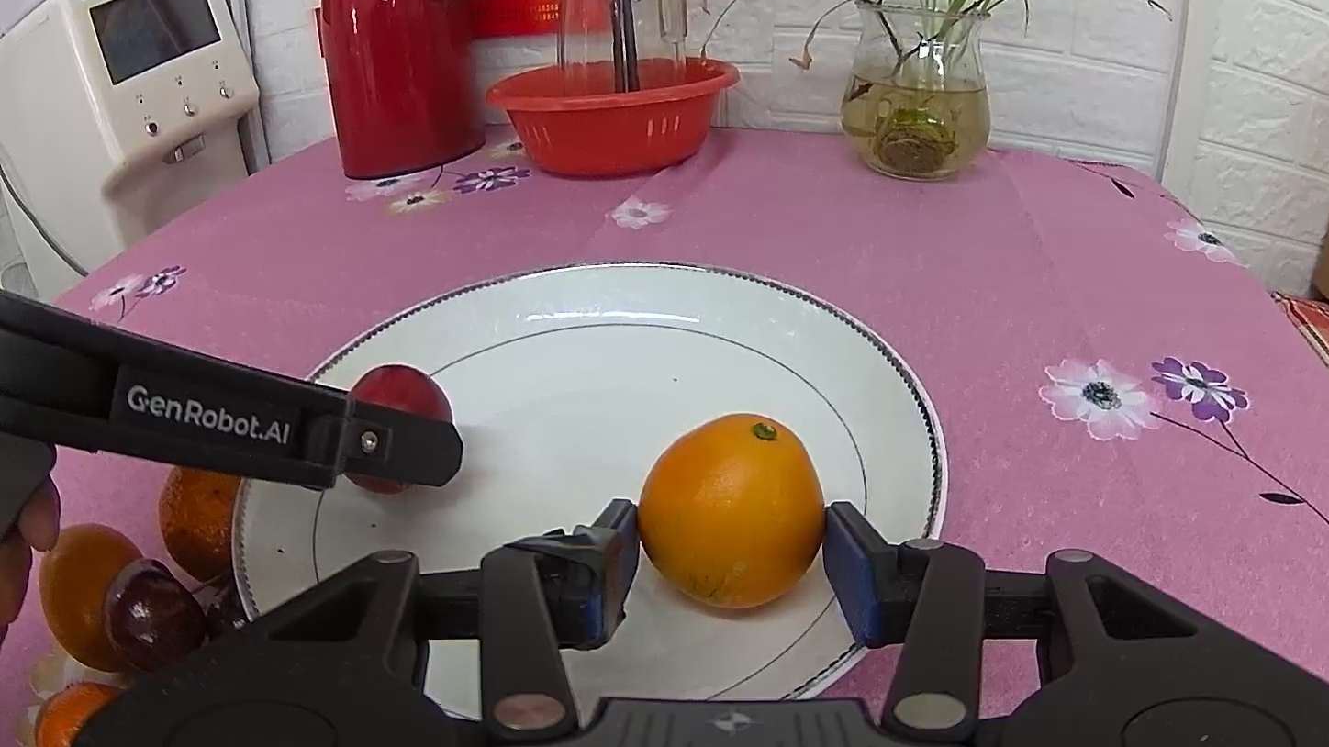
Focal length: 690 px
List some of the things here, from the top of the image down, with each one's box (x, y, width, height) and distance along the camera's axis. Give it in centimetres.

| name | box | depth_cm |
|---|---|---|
| glass vase | [842, 3, 148, 177] | 42.6 |
| red plastic basin | [486, 59, 254, 117] | 42.4 |
| white plate | [234, 264, 713, 453] | 23.8 |
| dark red grape | [347, 364, 105, 131] | 17.7 |

